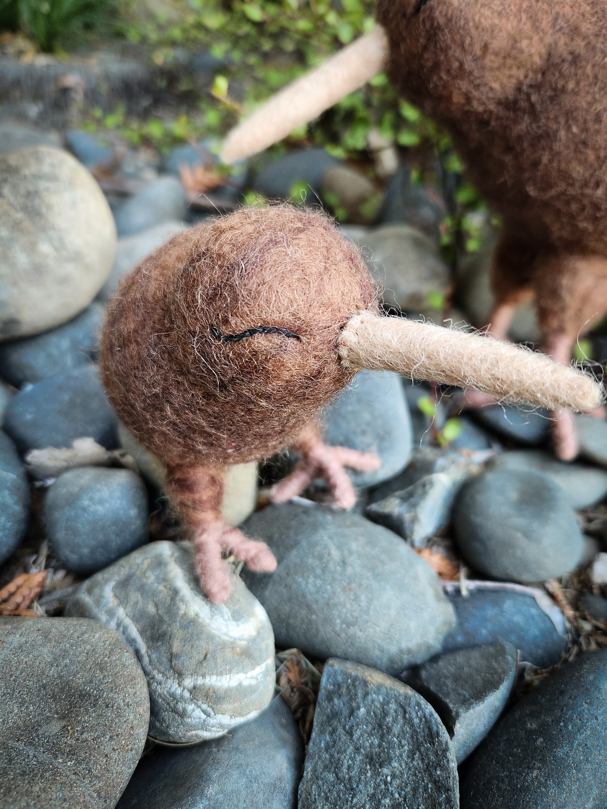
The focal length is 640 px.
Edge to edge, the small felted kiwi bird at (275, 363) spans 85 mm.
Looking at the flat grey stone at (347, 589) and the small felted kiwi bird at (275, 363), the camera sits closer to the small felted kiwi bird.
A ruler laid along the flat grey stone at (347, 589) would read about 72 mm.
